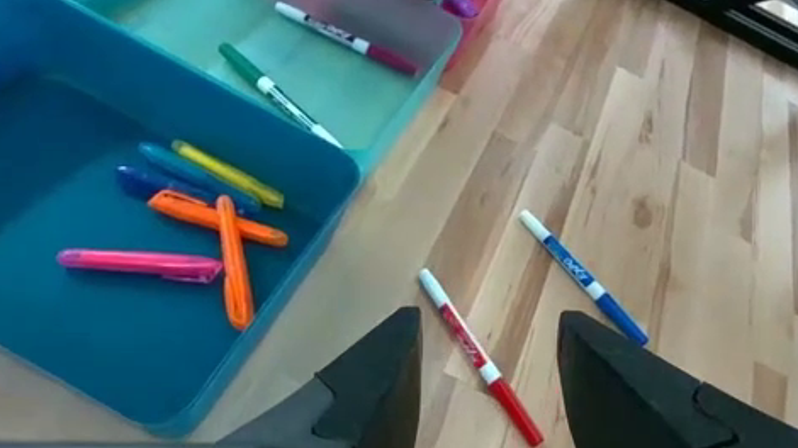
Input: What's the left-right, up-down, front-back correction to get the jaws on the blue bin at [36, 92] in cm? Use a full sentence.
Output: In gripper coordinates, the offset from the fingertips to the blue bin at [36, 92] is 29.4 centimeters left, 2.5 centimeters up and 28.8 centimeters forward.
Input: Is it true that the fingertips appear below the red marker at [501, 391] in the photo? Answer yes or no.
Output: No.
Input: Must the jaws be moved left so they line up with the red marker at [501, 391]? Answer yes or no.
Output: no
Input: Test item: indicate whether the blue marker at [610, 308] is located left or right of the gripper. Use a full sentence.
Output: To bring the tool in line with the blue marker at [610, 308], nudge it right.
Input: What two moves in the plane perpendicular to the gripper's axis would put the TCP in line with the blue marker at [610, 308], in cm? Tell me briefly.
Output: It's 10.9 centimeters right and 13.1 centimeters down.
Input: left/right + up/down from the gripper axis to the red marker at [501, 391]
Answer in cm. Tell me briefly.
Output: You'd move 2.2 centimeters right and 15.5 centimeters down.
